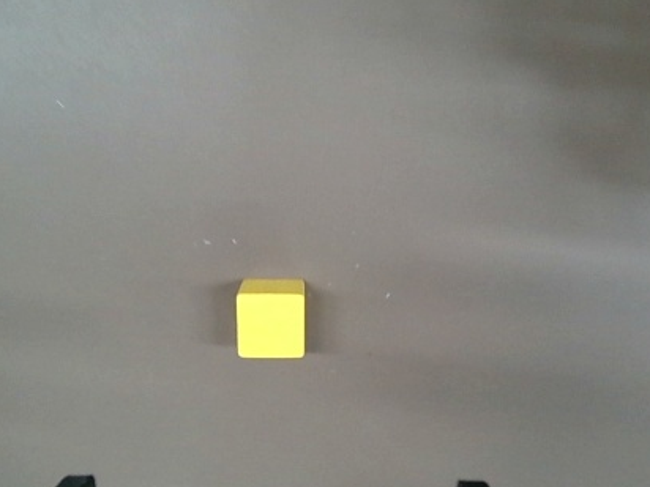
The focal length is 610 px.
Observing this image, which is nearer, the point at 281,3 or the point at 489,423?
the point at 281,3

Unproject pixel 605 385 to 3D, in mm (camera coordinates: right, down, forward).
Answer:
(240, 122, 517)

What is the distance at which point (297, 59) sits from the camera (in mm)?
460

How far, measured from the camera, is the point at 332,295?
0.49 m

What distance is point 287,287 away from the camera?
46.7 cm

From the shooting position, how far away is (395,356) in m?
0.51

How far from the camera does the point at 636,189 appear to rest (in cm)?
48.7

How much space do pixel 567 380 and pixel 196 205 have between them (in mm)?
342

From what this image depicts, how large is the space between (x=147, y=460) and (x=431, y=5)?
43.5 centimetres

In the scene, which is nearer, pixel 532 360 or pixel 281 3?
pixel 281 3

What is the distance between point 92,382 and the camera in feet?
1.65

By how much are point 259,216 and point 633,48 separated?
31.2cm

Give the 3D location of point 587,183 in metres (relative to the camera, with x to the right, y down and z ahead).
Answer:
(0.208, -0.047, 0.484)

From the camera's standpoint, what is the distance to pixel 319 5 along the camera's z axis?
1.489 feet

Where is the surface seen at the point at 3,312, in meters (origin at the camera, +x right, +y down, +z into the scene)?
(-0.260, 0.056, 0.489)

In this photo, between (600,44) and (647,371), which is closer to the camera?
(600,44)

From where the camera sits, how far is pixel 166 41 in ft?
1.49

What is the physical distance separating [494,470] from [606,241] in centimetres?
21.9

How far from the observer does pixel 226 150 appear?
1.545ft

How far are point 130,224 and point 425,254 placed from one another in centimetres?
23.5
